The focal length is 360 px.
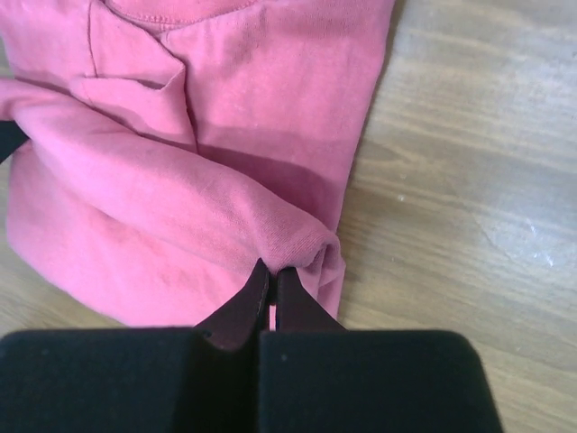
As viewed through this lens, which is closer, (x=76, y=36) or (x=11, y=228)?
(x=76, y=36)

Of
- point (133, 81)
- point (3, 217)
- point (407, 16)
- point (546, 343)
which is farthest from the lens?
point (3, 217)

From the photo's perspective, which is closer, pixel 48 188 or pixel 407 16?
pixel 407 16

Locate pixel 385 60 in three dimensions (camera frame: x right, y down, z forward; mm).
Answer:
(41, -69, 154)

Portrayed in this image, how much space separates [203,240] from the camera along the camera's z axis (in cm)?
16.0

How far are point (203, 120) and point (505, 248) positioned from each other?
167mm

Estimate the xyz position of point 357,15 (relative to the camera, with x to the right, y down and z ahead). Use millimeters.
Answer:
(28, -85, 147)

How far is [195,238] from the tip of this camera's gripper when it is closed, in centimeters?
4.1

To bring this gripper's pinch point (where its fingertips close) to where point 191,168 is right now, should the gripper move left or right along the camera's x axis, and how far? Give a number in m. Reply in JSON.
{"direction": "left", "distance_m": 0.040}

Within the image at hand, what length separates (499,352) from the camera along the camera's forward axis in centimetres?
18.4

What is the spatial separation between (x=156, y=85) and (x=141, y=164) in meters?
0.06

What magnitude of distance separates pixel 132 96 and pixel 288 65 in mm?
95

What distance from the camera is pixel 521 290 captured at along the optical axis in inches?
6.60

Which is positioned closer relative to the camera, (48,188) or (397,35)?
(397,35)

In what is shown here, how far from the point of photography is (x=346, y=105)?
0.541 feet

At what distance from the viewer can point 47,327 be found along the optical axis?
1.239ft

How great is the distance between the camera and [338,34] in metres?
0.15

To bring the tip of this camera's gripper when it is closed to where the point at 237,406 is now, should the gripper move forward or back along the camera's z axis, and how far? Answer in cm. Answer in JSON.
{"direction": "back", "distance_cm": 9.1}

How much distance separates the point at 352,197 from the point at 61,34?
0.20 metres

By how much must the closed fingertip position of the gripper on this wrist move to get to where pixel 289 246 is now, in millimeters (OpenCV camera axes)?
(5, -9, -16)

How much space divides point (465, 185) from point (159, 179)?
0.14 m

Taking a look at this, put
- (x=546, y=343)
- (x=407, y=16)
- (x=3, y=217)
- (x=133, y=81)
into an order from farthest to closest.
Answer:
(x=3, y=217) → (x=133, y=81) → (x=546, y=343) → (x=407, y=16)

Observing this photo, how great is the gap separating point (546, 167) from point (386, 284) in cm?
9.3

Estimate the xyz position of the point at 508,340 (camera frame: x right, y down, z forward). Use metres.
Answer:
(0.111, 0.062, 0.180)

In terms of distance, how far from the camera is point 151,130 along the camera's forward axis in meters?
0.20

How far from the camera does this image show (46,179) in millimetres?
244

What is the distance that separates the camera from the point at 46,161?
22.0 cm
